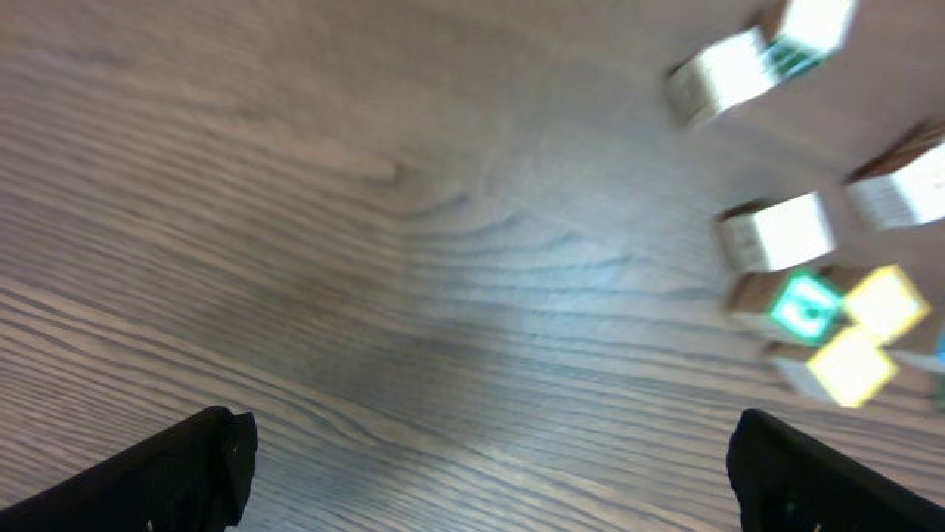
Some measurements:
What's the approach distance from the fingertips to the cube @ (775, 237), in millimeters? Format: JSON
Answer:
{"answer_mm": 145}
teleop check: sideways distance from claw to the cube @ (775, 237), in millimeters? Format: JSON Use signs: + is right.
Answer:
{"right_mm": 148}
